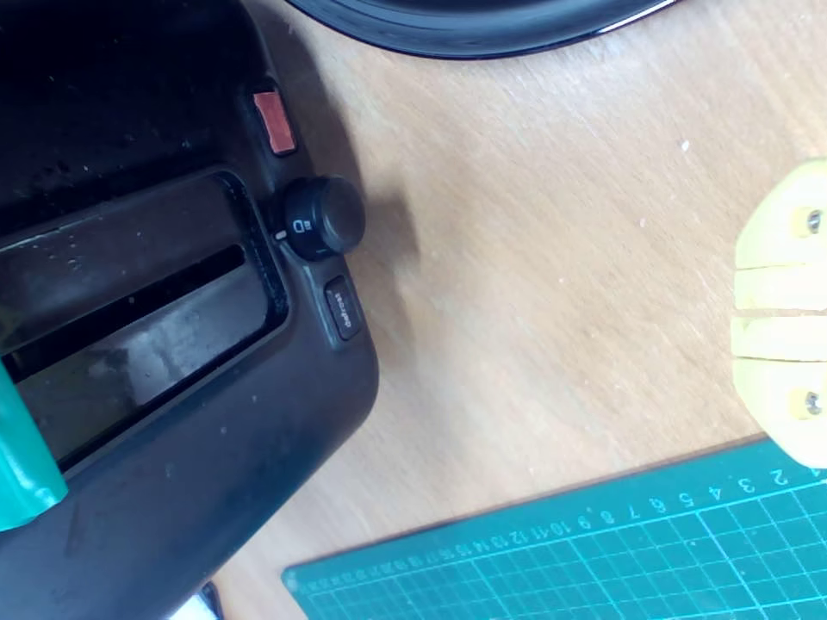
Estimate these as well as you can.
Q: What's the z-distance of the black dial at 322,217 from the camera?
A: I'd estimate 10.3 inches.
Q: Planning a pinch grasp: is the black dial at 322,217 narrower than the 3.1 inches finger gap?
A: Yep
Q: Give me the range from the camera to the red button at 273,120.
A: Around 10.9 inches.
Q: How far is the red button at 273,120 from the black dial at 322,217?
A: Roughly 2.1 inches.
